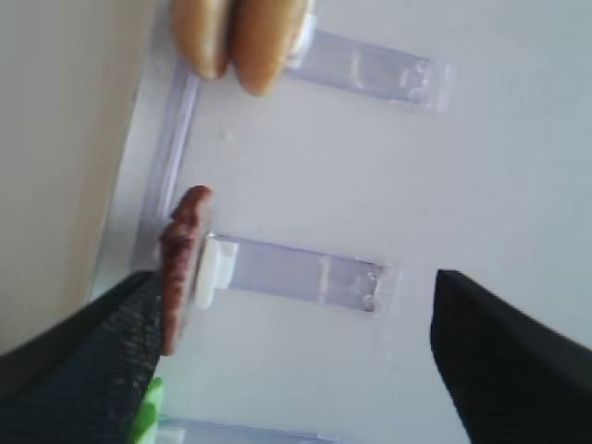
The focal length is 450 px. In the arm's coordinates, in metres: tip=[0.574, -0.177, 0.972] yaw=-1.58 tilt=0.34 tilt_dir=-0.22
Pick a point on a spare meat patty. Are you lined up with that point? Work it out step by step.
Spare meat patty: pixel (180, 265)
Where the gripper would land: (275, 232)
Error right in the image ≈ -0.046 m
Error up in the image ≈ -0.005 m
Image right, in the arm's axes = (cos(yaw), sin(yaw)) = (cos(-1.58), sin(-1.58)) = (-0.009, -1.000)
Image up, in the arm's axes = (-sin(yaw), cos(yaw)) = (1.000, -0.009)
Move = error right * image right + error up * image up = -0.046 * (-0.009, -1.000) + (-0.005) * (1.000, -0.009) = (-0.005, 0.046) m
New position = tip + move = (0.574, -0.177) + (-0.005, 0.046) = (0.569, -0.131) m
Distance to move = sqrt((-0.005)^2 + 0.046^2) = 0.046 m
Lined up (within 0.02 m)? 0.046 >= 0.02, so no
